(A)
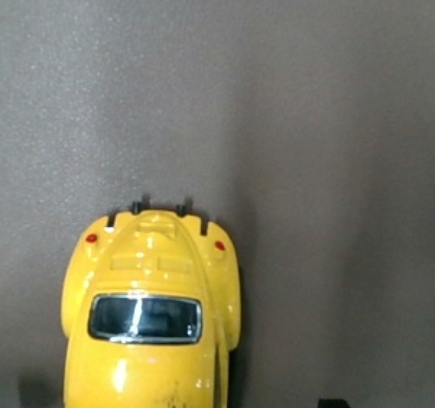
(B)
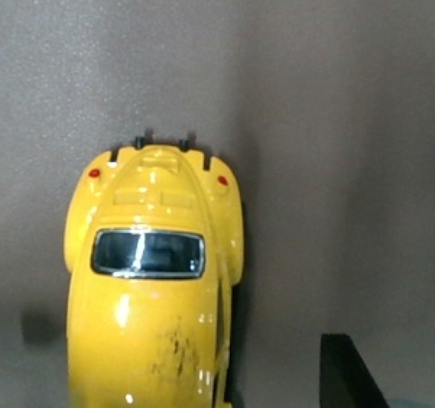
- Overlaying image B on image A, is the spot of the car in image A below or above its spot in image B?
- below
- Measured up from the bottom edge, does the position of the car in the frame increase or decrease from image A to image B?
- increase
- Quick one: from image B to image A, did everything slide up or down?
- down
